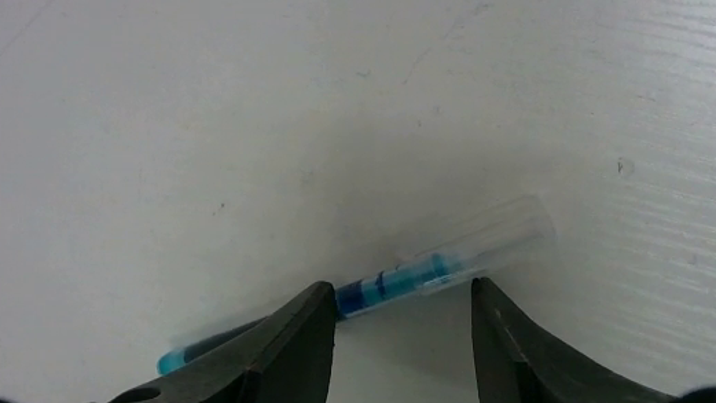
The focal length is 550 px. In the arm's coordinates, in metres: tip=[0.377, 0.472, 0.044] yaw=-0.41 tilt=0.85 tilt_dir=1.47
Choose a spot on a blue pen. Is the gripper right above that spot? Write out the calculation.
Blue pen: pixel (516, 230)
Where the gripper would land: (413, 285)
Gap right in the image ≈ 0.030 m
Gap up in the image ≈ 0.016 m
Image right, in the arm's axes = (cos(yaw), sin(yaw)) = (cos(-0.41), sin(-0.41)) = (0.917, -0.399)
Image up, in the arm's axes = (-sin(yaw), cos(yaw)) = (0.399, 0.917)
Move = gap right * image right + gap up * image up = 0.030 * (0.917, -0.399) + 0.016 * (0.399, 0.917) = (0.034, 0.003) m
Goal = tip + move = (0.377, 0.472) + (0.034, 0.003) = (0.411, 0.475) m
Length of the move = sqrt(0.034^2 + 0.003^2) = 0.034 m
Lined up (within 0.02 m)? 0.034 >= 0.02, so no
